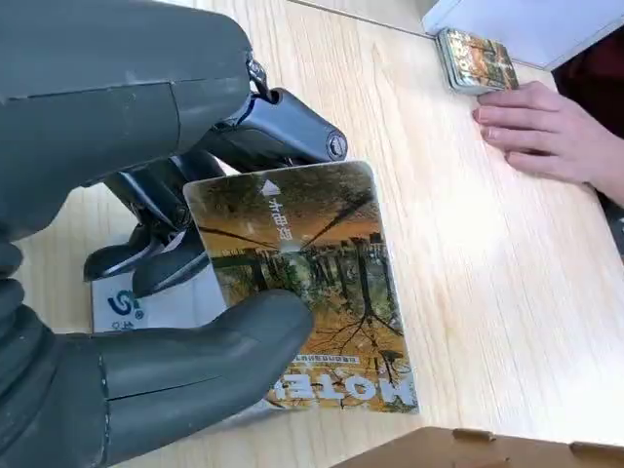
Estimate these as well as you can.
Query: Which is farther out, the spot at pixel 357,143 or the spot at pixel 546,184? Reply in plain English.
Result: The more distant is the spot at pixel 546,184.
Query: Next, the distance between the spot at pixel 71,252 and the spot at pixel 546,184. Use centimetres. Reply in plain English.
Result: Looks like 46.3 centimeters.
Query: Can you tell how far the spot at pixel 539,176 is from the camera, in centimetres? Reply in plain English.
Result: Depth: 45.7 centimeters.
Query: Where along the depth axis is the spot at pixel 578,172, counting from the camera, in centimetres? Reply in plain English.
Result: Close to 43.3 centimeters.
